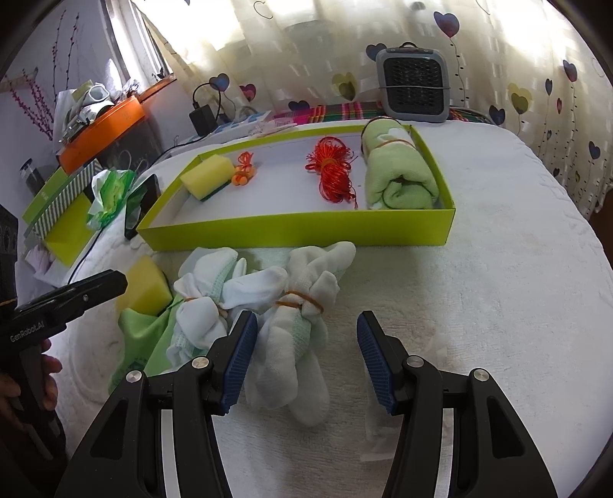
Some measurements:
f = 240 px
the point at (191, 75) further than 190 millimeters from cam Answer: Yep.
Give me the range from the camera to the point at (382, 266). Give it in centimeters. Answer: Roughly 15.0 centimeters.
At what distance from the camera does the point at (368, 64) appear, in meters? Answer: Roughly 0.346 meters.
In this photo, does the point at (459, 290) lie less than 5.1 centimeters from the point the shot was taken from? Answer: Nope.
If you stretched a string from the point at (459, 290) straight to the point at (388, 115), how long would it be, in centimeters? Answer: Roughly 33.8 centimeters.
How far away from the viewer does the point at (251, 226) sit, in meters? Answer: Roughly 0.162 meters.
